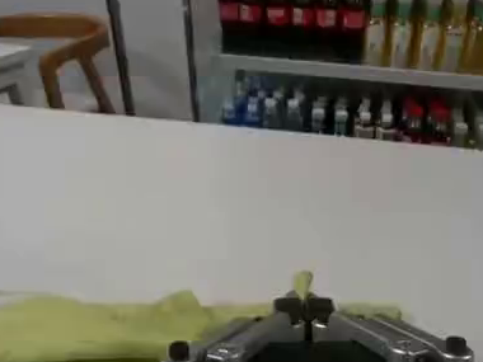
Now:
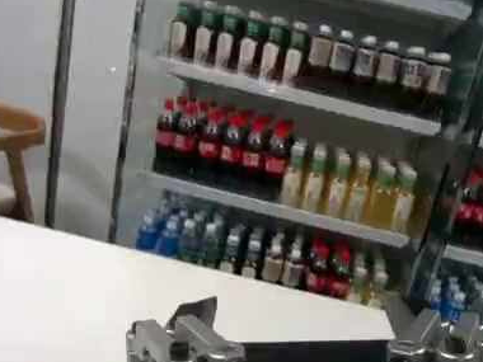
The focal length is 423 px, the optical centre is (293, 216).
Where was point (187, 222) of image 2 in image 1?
[267, 102]
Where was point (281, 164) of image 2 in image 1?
[360, 17]
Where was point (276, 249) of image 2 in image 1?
[365, 116]
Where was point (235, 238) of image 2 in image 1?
[320, 110]
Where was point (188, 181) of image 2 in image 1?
[262, 55]
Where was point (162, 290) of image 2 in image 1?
[274, 162]
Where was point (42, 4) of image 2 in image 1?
out of view
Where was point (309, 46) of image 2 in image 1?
out of view
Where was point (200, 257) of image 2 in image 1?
hidden
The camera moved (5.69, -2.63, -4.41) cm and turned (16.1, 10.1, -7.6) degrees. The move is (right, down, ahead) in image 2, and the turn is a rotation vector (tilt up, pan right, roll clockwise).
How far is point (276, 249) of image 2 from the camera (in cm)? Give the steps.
Same point in image 1: (365, 116)
Lens distortion: small
Corrected for the turn = (365, 116) rotated by (-16.1, -10.1, 7.6) degrees = (293, 242)
Parallax in x = 293 - 276 = 17 px
Pixels from centre = 293 - 293 = 0 px
Depth = (focal length * move right - pixels from centre * move ahead) / parallax = (423 * 5.69 - 0 * (-4.41)) / 17 = (2406.87 - 0) / 17 = 2406.87 / 17 = 141.6 cm
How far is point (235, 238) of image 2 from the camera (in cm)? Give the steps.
Same point in image 1: (320, 110)
Lens distortion: small
Corrected for the turn = (320, 110) rotated by (-16.1, -10.1, 7.6) degrees = (251, 230)
Parallax in x = 251 - 235 = 16 px
Pixels from centre = 251 - 293 = -42 px
Depth = (focal length * move right - pixels from centre * move ahead) / parallax = (423 * 5.69 - (-42) * (-4.41)) / 16 = (2406.87 - 185.22) / 16 = 2221.65 / 16 = 138.9 cm
